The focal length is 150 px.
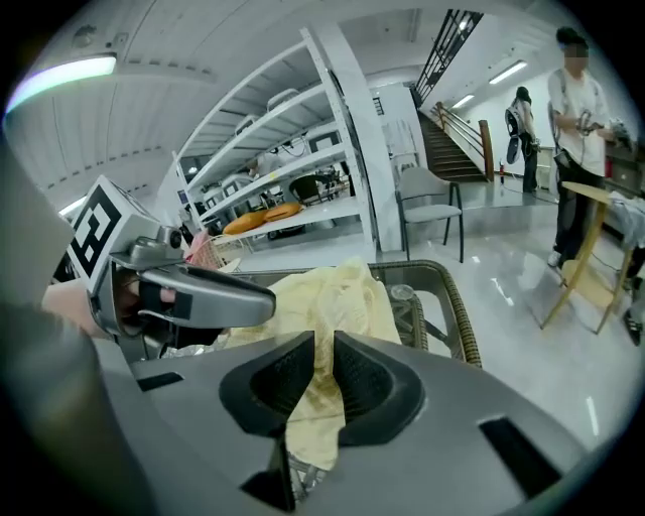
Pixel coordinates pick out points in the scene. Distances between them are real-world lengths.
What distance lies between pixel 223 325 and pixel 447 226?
166.6 cm

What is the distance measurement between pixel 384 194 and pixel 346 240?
0.61 m

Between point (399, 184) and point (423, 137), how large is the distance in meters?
2.18

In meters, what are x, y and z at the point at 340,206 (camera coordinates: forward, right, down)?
(1.155, 0.134, -0.431)

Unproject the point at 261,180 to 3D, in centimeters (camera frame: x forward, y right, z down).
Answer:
(100.8, -45.6, -59.3)

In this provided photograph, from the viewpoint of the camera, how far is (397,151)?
2.48 metres

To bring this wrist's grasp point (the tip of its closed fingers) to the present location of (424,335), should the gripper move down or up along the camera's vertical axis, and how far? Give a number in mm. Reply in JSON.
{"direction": "down", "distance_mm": 34}

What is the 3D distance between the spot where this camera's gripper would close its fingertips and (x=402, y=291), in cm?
16.9

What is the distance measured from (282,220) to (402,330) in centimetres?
130.0

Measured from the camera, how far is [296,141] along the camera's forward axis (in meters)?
1.40

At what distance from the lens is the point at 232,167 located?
1.51 metres

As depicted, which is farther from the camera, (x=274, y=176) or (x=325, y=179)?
(x=325, y=179)

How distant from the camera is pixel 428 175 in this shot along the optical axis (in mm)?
1045

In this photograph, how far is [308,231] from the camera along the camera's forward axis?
6.555 feet

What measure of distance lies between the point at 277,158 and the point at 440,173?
3068mm

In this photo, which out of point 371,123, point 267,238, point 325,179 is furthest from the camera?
point 267,238

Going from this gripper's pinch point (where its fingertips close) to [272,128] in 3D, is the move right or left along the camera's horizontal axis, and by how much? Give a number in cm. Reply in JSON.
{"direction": "left", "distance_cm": 39.6}

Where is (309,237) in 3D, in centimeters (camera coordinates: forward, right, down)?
(192.3, -16.9, -30.0)

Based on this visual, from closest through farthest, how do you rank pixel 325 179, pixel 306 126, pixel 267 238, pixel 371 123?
1. pixel 371 123
2. pixel 306 126
3. pixel 325 179
4. pixel 267 238

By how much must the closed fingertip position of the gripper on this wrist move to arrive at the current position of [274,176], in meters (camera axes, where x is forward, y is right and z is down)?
(0.862, -0.335, -0.646)

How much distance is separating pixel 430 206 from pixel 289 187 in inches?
60.29

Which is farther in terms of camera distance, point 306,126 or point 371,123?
point 306,126

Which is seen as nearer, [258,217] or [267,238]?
[258,217]

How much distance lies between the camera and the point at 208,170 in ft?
3.82

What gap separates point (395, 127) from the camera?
227.5 centimetres

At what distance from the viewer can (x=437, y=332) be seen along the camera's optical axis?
15.4 cm

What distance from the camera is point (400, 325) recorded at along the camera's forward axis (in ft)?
0.57
